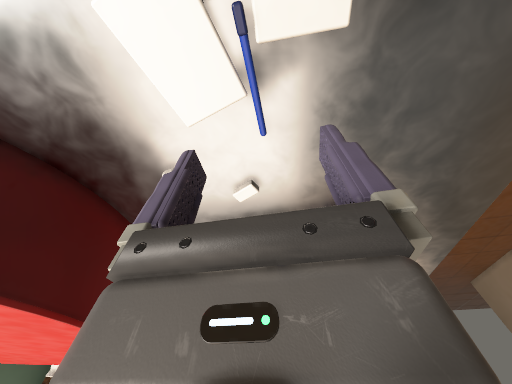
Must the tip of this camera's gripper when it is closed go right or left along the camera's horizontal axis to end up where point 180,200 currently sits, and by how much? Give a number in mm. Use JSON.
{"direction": "left", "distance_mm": 48}

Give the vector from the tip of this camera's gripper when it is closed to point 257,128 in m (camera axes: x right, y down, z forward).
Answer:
(0.001, -0.074, 0.161)

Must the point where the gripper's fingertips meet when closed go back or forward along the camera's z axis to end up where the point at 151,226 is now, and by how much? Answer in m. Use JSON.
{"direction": "back", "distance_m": 0.058}

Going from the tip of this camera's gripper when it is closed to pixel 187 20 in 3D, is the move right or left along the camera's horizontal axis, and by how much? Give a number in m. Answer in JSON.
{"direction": "left", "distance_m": 0.079}

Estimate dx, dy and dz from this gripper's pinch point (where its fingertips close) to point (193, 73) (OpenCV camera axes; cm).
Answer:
(-8.4, -12.6, 9.9)

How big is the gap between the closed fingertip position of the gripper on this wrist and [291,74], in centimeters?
17.7

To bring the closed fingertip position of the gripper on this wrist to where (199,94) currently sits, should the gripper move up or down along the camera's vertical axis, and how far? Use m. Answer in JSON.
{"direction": "up", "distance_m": 0.108}

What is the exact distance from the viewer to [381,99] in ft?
0.919

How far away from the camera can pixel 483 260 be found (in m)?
2.067

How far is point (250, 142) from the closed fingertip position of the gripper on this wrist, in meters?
0.186

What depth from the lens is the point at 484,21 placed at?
0.729 feet

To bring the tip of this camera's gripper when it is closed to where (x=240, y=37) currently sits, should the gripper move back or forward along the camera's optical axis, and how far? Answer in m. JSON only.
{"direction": "forward", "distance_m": 0.075}

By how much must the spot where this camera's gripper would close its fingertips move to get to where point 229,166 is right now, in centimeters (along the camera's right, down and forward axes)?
(-5.2, -1.9, 21.1)

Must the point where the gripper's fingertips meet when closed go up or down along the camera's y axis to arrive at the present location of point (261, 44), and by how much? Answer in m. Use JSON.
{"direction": "up", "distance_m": 0.155}

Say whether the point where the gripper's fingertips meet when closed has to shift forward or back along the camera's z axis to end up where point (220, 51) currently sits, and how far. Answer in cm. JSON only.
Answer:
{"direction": "forward", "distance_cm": 8.3}

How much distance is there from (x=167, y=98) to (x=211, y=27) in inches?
4.25

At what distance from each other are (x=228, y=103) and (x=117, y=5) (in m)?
0.150

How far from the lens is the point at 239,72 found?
25.8 cm

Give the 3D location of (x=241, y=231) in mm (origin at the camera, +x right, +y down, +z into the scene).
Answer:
(-5, 14, 66)

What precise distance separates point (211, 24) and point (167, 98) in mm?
110
